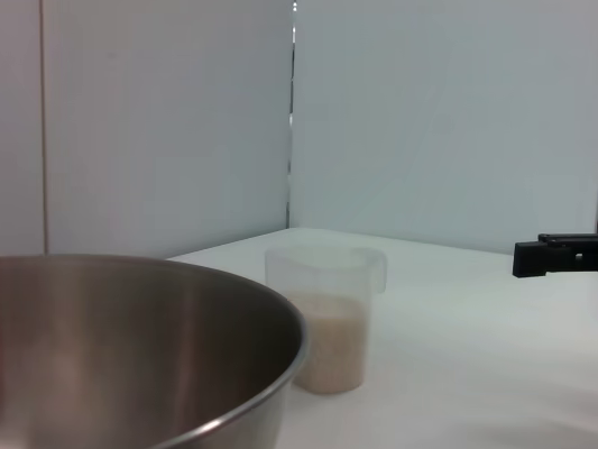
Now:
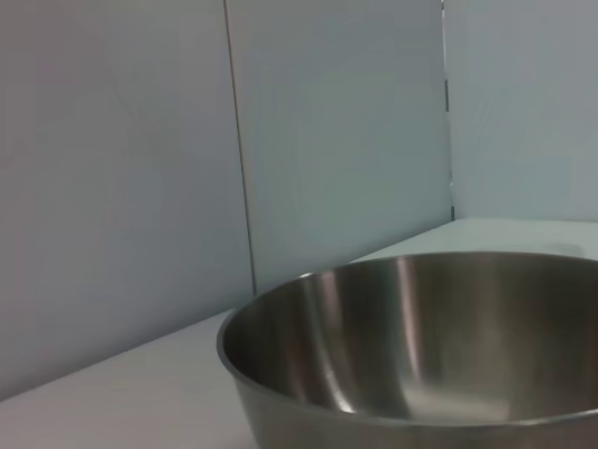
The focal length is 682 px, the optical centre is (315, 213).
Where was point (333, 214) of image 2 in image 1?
[153, 206]
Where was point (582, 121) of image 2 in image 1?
[417, 141]
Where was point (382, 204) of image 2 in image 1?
[210, 202]
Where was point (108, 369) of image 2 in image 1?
out of view
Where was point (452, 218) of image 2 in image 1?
[286, 226]
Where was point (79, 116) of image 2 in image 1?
out of view
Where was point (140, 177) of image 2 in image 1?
out of view
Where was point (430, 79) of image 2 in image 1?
[276, 80]
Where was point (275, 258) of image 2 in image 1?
[75, 246]
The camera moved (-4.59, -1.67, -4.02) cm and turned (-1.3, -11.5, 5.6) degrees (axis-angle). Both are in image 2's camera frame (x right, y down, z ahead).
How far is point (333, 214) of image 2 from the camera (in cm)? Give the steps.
Match in image 1: (153, 206)
Lens distortion: small
Corrected for the turn = (153, 206) rotated by (1.3, 11.5, -5.6) degrees = (292, 200)
Parallax in x = 292 - 333 = -41 px
Pixels from centre = 292 - 315 = -23 px
Depth = (focal length * move right - pixels from centre * move ahead) / parallax = (682 * (-4.59) - (-23) * (-4.02)) / (-41) = (-3130.38 - 92.46) / (-41) = -3222.84 / (-41) = 78.6 cm
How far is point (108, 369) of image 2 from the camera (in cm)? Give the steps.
Match in image 1: out of view, so can't triangulate
Depth by eye ≈ 52.7 cm
